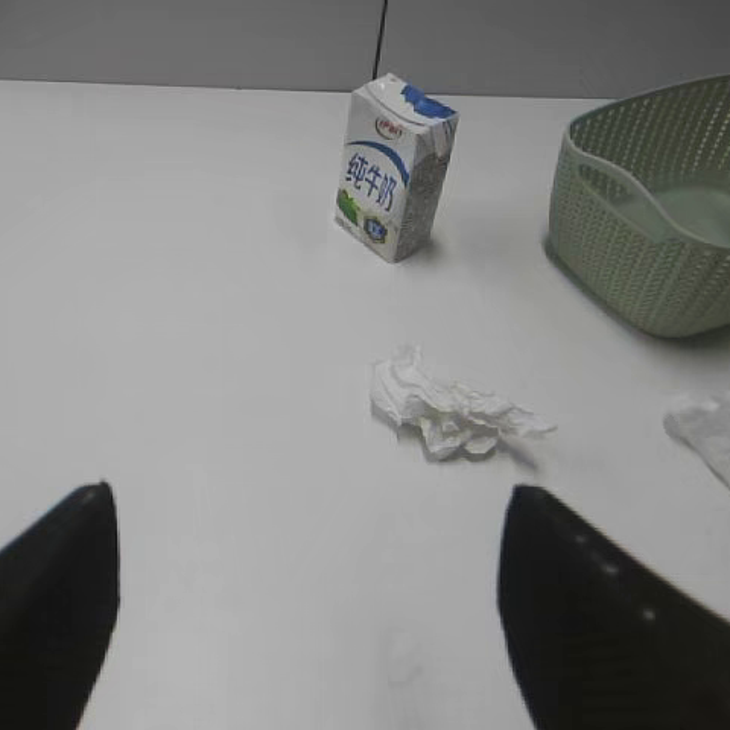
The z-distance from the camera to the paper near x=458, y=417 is 0.39 m.
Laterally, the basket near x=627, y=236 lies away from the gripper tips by 0.19 m to the right.
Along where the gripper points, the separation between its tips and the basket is 0.33 m.
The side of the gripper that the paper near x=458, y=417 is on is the right.
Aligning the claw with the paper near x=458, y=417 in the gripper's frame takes 0.08 m to the right and 0.10 m down.
